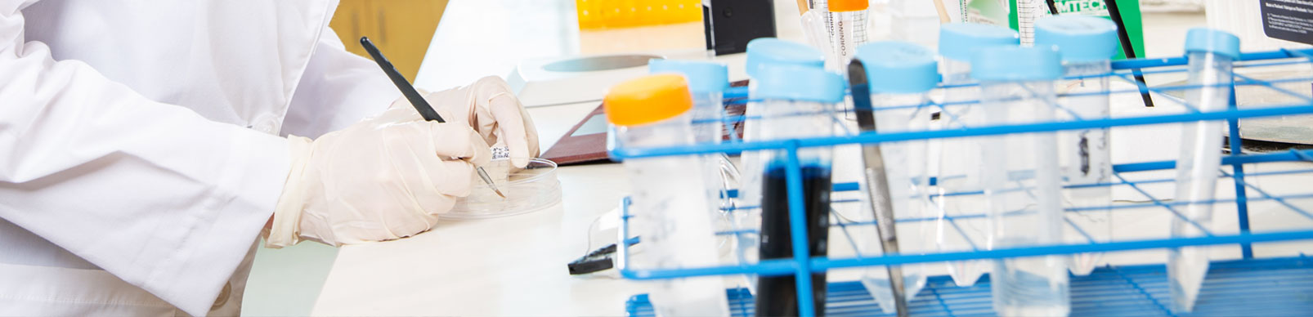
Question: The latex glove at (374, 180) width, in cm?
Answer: 8.3 cm, roughly.

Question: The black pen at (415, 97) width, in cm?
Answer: 0.8 cm, roughly.

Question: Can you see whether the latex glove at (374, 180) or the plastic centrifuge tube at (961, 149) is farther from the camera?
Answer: That's the latex glove.

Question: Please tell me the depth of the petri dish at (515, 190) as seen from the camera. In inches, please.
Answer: That's 31.7 in.

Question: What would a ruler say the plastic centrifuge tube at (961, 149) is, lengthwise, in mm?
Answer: Roughly 119 mm at its longest.

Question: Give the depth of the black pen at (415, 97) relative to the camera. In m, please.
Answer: The depth is 0.838 m.

